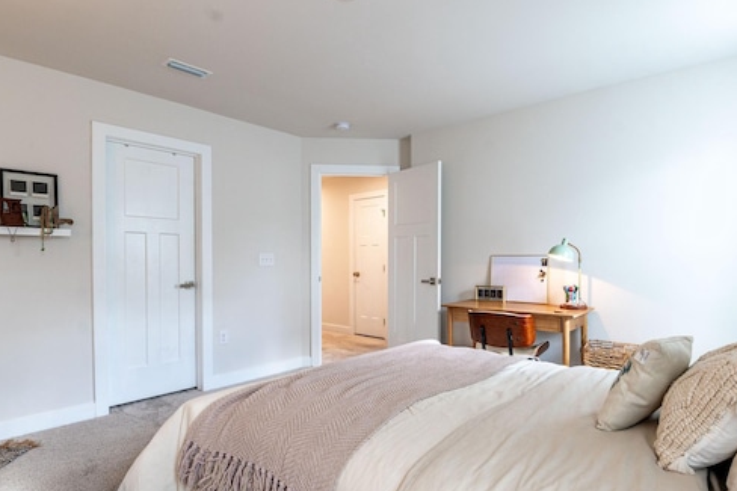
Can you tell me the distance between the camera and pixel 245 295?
4106 mm

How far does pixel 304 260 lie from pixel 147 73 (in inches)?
86.5

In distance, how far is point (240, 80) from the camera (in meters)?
3.17

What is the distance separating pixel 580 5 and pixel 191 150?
3.01 metres

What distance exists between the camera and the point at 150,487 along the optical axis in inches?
54.7

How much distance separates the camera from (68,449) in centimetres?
255

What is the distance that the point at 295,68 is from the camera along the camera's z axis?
9.78 ft

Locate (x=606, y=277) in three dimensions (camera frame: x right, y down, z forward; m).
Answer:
(1.83, 0.25, 3.33)

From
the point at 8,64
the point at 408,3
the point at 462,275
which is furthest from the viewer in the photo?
the point at 462,275

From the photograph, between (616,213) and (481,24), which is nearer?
(481,24)

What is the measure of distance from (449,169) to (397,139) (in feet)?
2.40

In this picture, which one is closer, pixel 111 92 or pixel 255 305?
pixel 111 92

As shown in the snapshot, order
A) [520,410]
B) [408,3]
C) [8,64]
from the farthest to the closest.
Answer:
[8,64] → [408,3] → [520,410]

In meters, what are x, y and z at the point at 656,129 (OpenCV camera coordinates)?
(2.06, -0.82, 3.14)

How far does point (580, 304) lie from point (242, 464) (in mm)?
2953

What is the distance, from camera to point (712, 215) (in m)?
2.92

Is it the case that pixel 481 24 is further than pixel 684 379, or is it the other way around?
pixel 481 24

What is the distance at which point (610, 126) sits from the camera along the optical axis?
131 inches

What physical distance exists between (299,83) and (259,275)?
1.87 meters

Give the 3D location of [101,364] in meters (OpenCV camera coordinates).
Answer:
(-1.96, 0.88, 3.16)

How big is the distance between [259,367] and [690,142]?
3.96 m

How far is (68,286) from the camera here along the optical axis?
306cm

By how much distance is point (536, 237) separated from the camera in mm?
3661
